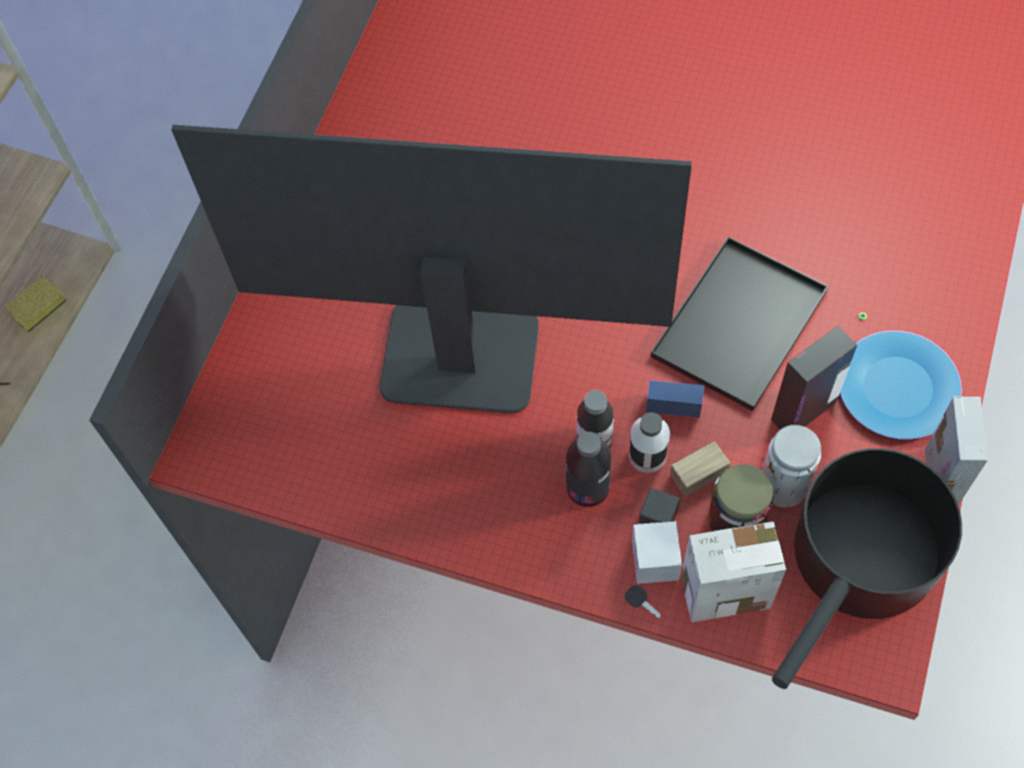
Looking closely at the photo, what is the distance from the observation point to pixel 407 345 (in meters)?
2.065

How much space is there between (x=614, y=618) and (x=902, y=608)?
0.375m

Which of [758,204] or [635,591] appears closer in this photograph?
[635,591]

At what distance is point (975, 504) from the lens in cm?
289.7

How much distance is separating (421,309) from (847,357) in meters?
0.626

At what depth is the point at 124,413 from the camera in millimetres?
1861

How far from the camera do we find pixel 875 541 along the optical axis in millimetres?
1907

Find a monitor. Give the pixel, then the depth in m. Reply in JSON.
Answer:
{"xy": [446, 244], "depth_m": 1.783}

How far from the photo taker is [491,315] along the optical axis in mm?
2082

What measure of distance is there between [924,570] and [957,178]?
0.648 metres

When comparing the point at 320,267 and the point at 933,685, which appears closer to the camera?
the point at 320,267

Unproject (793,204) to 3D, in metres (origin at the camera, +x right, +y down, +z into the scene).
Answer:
(0.432, -0.275, 2.161)

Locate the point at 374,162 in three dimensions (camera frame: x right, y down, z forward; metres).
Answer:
(-0.160, -0.258, 1.640)

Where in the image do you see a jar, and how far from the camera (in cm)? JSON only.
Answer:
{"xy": [792, 464], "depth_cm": 182.0}

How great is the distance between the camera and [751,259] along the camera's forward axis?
211.6 cm

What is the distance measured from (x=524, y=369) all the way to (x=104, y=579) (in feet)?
4.216

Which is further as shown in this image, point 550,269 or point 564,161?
point 550,269

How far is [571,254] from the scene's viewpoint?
177.0cm

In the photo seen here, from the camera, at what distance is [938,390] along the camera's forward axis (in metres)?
2.001
